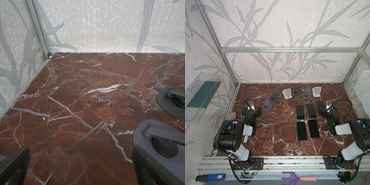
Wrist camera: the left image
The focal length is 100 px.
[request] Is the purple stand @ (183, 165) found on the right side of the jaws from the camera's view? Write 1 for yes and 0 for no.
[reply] 1
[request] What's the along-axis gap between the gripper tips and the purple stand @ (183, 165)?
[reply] 2.3 centimeters
